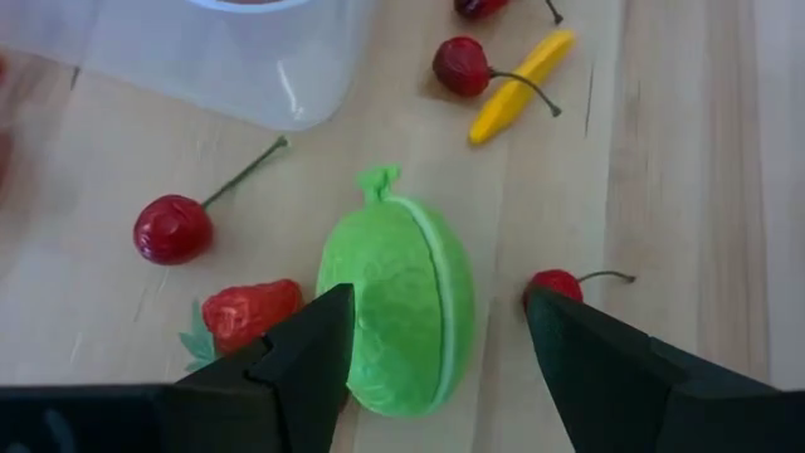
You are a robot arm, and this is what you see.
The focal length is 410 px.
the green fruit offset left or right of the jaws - left: 0.4 inches
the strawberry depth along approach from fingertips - 0.5 inches
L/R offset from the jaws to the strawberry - left: 2.3 inches
